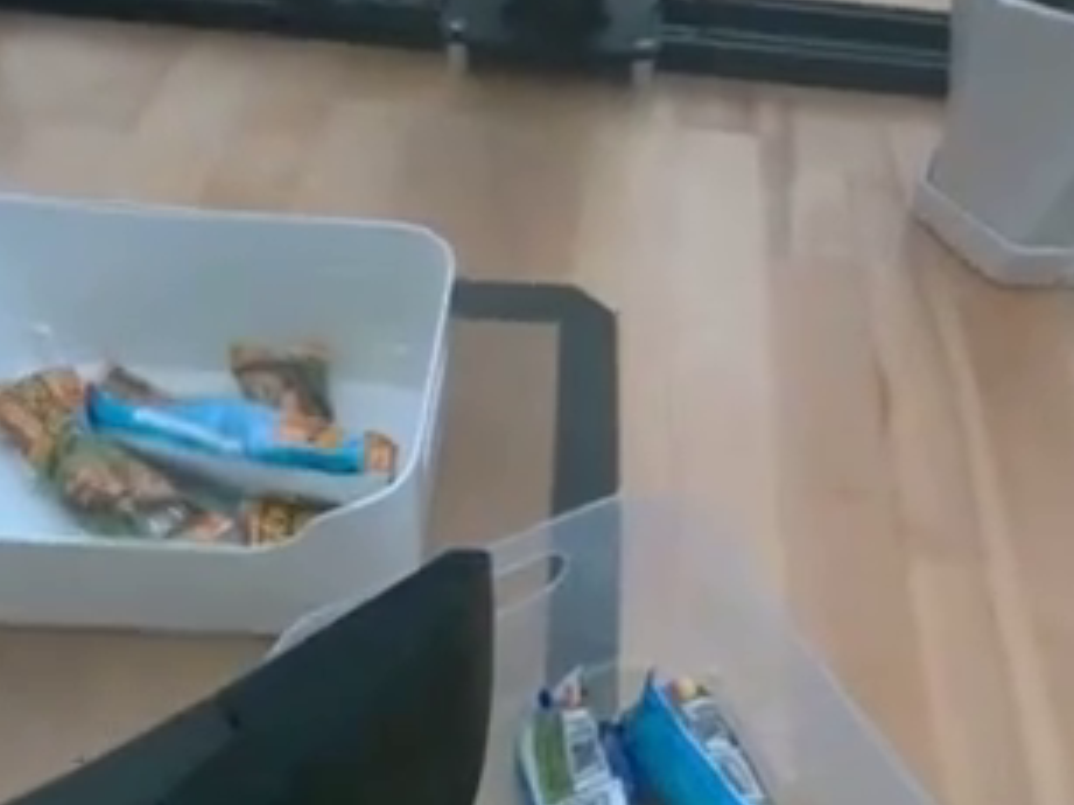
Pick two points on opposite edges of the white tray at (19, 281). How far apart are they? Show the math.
True span: about 15.6 cm
Edge pixels: (83, 624), (112, 205)
Span in the image = sqrt((112 - 83)^2 + (624 - 205)^2) = 420 px
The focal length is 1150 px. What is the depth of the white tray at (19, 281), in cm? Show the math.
Depth = focal length * true span / span in the image = 1150 * 15.6 / 420 = 42.7 cm
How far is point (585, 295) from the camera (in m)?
0.54
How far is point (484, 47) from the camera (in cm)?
65.1
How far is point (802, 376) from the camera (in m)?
0.52
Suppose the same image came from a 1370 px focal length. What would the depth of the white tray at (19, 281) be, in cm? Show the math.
Depth = focal length * true span / span in the image = 1370 * 15.6 / 420 = 50.9 cm
